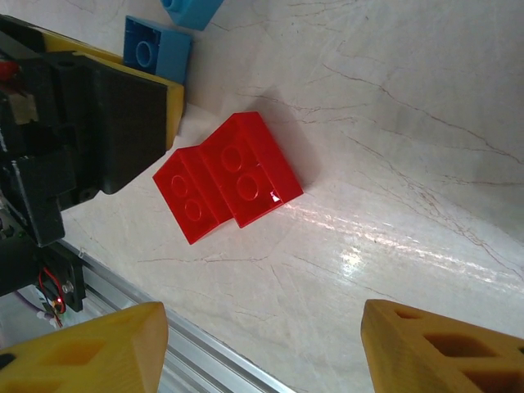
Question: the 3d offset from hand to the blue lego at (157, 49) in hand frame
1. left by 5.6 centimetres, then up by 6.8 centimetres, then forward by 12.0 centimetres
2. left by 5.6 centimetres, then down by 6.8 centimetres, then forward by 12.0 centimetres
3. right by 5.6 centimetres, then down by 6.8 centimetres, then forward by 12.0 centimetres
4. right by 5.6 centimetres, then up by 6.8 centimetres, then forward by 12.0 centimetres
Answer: 1

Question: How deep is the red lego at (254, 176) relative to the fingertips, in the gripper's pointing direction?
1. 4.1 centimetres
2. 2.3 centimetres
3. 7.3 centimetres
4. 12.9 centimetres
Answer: 3

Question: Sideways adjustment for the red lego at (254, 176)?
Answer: Left by 0.4 centimetres

